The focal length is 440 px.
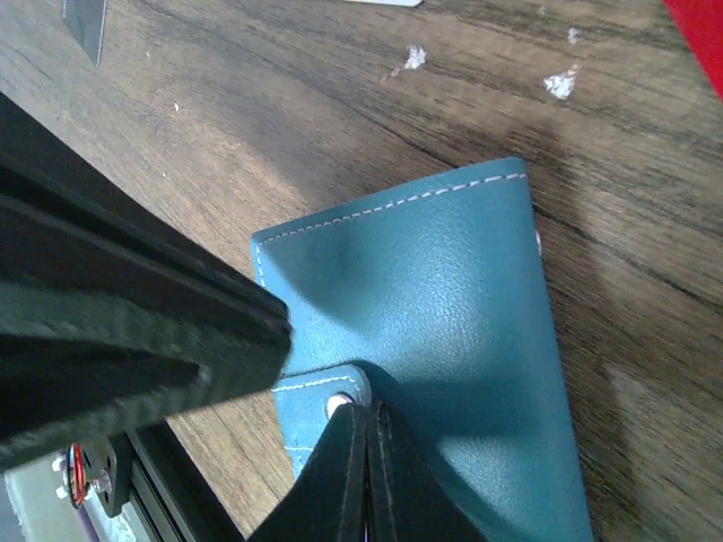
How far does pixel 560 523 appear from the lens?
77mm

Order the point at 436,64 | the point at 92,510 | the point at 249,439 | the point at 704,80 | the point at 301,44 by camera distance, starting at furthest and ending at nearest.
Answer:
the point at 92,510 > the point at 249,439 > the point at 301,44 > the point at 436,64 > the point at 704,80

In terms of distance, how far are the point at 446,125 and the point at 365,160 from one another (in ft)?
0.079

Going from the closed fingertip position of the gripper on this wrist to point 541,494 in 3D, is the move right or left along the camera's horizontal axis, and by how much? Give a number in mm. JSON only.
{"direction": "right", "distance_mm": 30}

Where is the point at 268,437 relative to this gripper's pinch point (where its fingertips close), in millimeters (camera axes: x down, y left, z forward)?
(27, 35, 67)

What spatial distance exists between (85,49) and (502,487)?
0.871 ft

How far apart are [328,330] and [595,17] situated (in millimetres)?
78

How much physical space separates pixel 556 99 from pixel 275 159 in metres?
0.083

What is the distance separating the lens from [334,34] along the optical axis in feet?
0.365

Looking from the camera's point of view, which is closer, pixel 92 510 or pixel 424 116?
pixel 424 116

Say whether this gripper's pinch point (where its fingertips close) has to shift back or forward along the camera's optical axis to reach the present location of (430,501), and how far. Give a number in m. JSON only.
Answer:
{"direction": "back", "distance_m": 0.038}

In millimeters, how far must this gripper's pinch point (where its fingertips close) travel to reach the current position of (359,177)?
61

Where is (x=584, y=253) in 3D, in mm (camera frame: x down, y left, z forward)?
(-3, -41, 80)

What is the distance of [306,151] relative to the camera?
0.410ft

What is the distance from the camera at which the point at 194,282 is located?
0.239 ft

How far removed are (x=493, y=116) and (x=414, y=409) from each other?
2.39 inches

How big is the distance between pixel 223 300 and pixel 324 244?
3.1 cm

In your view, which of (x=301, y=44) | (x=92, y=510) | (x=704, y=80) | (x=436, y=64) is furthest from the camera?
(x=92, y=510)

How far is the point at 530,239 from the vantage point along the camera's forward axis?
0.244 ft

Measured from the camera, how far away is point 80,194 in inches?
2.61

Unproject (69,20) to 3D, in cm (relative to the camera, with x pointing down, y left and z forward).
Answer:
(-13.2, 15.2, 23.0)

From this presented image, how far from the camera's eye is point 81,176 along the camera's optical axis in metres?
0.069

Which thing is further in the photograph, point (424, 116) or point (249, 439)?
point (249, 439)

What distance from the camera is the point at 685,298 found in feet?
0.232

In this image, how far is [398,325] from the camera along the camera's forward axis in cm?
8.8

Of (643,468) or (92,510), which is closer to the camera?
(643,468)

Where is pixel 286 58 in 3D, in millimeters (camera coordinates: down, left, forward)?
(-60, 21, 124)
